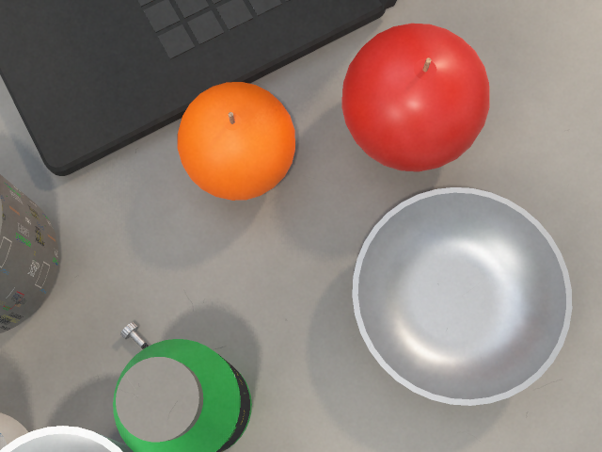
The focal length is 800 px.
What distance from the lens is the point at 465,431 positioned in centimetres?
42.1

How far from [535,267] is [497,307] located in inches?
1.17

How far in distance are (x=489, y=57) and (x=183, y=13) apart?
0.182 metres

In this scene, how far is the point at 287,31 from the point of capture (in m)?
0.462

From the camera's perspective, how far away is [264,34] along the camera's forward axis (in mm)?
462

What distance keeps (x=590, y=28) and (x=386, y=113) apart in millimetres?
166

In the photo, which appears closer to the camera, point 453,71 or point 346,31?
point 453,71

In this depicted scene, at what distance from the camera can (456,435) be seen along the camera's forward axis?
42.0 cm

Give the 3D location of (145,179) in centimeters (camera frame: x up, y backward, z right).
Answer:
(2.7, -45.3, -8.9)

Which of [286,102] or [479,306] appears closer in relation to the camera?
[479,306]

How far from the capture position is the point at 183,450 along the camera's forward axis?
0.311 meters

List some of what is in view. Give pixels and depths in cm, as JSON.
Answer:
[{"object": "bowl", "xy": [462, 296], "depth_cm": 43.4}]

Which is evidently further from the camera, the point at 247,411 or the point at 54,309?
the point at 54,309

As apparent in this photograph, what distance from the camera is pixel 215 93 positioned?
1.342 feet

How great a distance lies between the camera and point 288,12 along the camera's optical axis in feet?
1.526

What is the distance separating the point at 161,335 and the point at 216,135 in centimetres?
11.5

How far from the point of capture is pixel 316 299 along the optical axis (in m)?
0.437

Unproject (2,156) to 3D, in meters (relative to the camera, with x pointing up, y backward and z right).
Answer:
(0.040, -0.456, -0.171)
